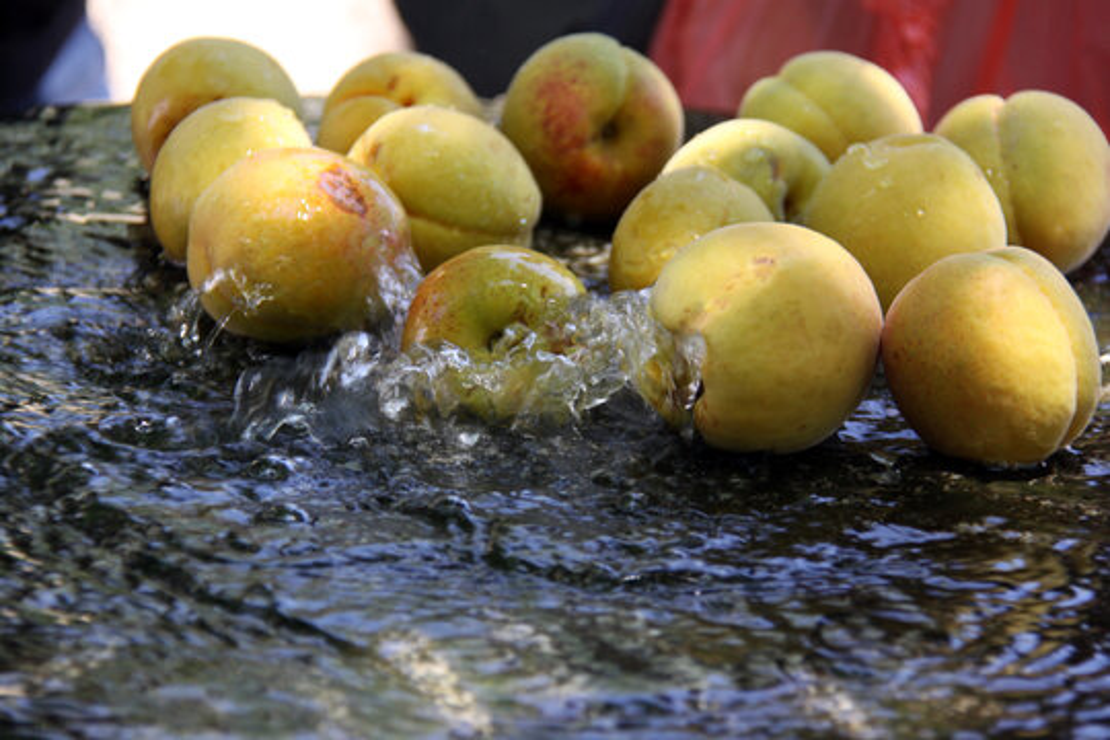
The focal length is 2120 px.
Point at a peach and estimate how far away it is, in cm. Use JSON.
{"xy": [299, 247], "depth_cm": 58.2}
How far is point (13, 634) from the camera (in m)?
0.421
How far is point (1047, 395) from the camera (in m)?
0.519
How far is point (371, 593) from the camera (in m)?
0.440
